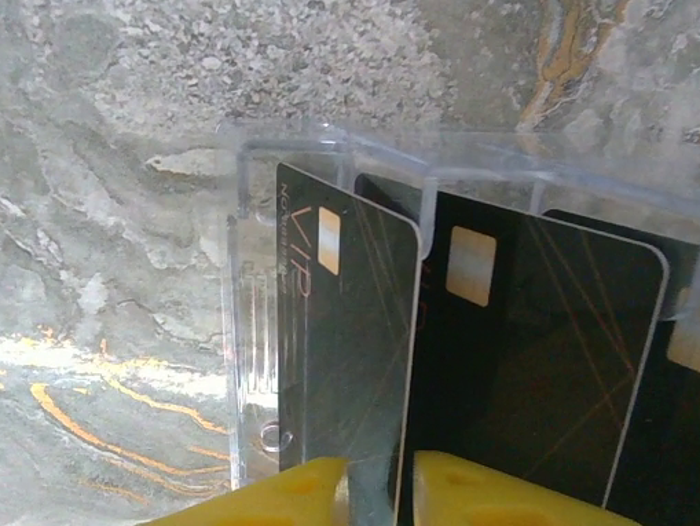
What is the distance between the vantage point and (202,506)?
7.3 cm

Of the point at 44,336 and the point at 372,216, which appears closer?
the point at 372,216

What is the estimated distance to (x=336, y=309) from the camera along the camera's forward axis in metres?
0.097

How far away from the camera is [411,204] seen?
0.276ft

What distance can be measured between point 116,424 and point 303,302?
0.203 feet

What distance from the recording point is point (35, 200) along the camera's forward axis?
113mm

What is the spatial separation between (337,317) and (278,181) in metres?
0.036

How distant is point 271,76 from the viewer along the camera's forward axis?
11.2 cm

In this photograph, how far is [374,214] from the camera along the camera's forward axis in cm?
8.1

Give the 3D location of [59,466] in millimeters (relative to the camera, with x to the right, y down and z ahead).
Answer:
(-72, 51, 135)

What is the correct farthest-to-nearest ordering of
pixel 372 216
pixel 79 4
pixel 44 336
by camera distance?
pixel 44 336
pixel 79 4
pixel 372 216

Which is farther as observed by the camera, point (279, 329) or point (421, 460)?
point (279, 329)

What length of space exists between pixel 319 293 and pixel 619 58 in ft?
0.293

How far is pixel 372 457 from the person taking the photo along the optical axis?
92 mm

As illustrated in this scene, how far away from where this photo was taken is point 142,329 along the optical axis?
126mm

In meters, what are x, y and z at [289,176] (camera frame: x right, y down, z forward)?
(-0.012, -0.018, 0.111)

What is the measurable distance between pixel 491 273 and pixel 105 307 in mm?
89

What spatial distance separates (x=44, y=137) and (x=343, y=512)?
92 mm

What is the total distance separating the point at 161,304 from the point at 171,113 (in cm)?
4.3

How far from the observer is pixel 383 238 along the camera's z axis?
0.080 meters

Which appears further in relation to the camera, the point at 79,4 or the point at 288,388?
the point at 288,388

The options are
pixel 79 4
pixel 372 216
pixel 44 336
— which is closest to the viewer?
pixel 372 216

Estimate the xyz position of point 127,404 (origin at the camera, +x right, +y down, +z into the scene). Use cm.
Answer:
(-5.4, 3.4, 13.2)
